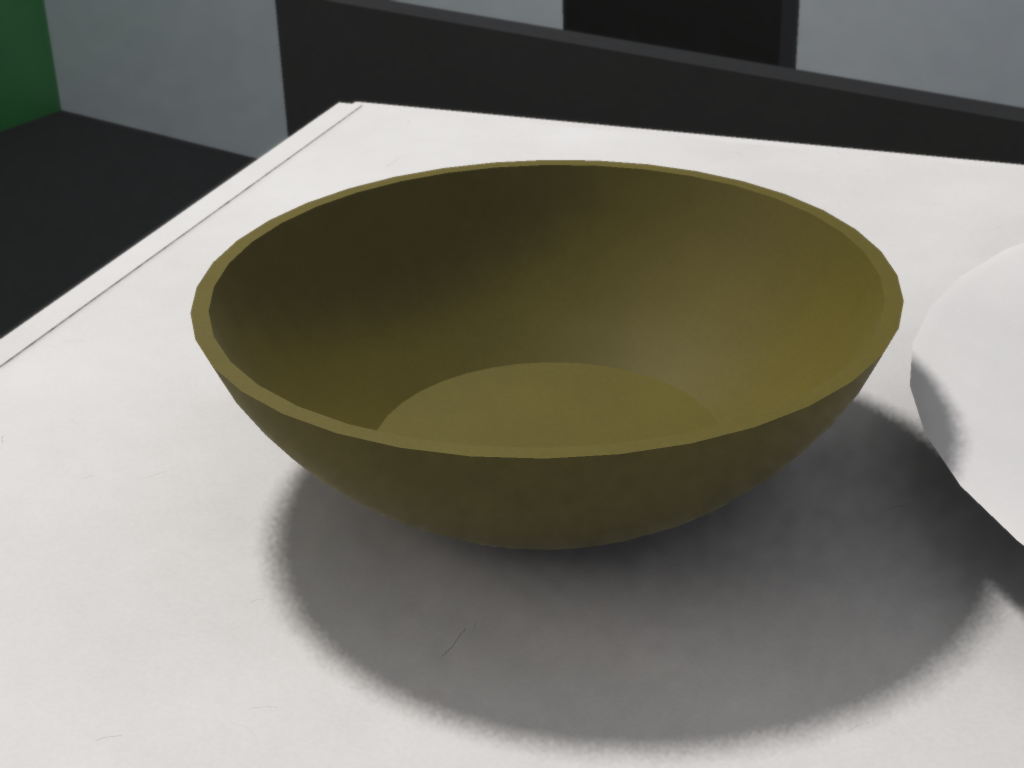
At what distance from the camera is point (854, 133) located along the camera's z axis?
2.717 ft

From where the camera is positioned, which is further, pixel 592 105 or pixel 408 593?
pixel 592 105

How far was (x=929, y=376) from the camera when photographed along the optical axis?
0.291 m

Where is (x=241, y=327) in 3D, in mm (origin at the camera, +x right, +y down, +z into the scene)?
(-47, -10, 289)

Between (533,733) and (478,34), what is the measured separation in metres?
0.754

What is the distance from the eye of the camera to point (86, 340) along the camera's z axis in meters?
0.350

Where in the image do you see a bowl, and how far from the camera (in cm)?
(547,343), 32.8 cm

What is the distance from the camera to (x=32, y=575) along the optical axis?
0.272 m

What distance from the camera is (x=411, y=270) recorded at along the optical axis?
0.327m

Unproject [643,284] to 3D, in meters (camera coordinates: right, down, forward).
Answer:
(0.026, -0.020, 0.328)

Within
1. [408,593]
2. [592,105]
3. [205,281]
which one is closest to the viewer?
[408,593]

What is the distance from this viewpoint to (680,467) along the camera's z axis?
9.31 inches

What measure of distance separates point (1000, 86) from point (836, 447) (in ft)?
8.449

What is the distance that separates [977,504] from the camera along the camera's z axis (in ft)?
0.929

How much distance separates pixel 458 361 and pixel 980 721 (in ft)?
0.425

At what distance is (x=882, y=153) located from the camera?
43.7 cm

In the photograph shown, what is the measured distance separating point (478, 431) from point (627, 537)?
52 millimetres

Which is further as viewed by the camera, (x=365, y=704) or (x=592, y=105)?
(x=592, y=105)
